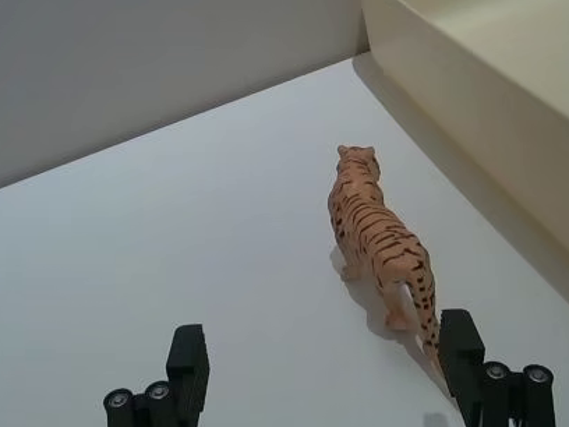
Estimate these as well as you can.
The range from the camera to the orange striped tiger toy at (378, 247) is 21.7 cm.
Seen from the camera, the cream-yellow storage box at (518, 148) lies at a depth of 24.1 cm.
The estimated depth of the spot at pixel (466, 193) from the camera is 29.8 cm.
